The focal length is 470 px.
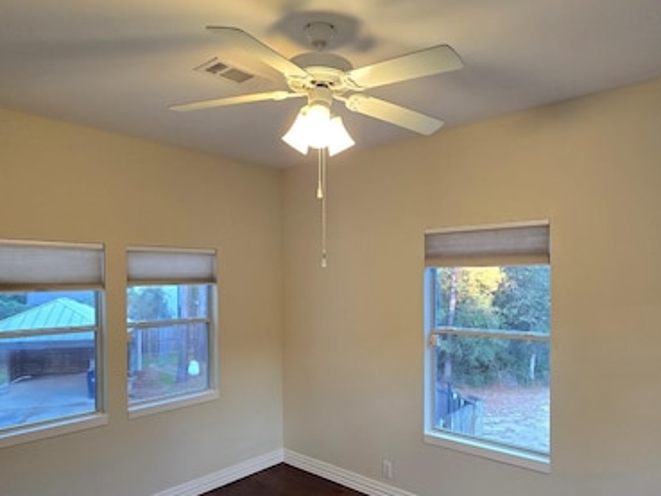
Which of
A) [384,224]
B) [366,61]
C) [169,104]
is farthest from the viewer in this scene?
[384,224]

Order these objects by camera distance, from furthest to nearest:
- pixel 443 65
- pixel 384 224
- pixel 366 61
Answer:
pixel 384 224, pixel 366 61, pixel 443 65

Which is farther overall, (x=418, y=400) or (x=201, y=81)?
(x=418, y=400)

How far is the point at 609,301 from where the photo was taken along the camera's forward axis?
2416 millimetres

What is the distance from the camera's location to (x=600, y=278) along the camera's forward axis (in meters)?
2.46

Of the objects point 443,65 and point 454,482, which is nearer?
point 443,65

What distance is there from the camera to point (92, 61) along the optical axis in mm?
2288

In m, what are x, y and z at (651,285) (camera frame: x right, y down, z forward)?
(1.65, 0.20, 2.29)

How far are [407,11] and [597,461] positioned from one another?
243 centimetres

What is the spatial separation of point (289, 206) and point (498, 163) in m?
1.92

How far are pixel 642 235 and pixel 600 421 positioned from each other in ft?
3.36

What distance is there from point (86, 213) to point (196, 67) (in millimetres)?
1388

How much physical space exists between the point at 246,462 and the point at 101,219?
2249 millimetres

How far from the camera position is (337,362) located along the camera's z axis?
374cm

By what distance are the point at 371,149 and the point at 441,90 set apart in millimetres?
1087

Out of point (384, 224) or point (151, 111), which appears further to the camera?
point (384, 224)

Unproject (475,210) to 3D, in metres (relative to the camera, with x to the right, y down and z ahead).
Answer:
(0.94, -0.23, 2.99)

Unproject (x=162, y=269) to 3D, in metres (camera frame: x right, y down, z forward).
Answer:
(-1.21, 0.18, 3.49)

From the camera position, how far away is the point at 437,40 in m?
2.01

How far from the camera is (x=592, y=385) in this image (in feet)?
8.00

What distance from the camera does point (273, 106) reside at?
2.76m

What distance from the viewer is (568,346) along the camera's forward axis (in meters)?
2.54

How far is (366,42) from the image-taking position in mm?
2044
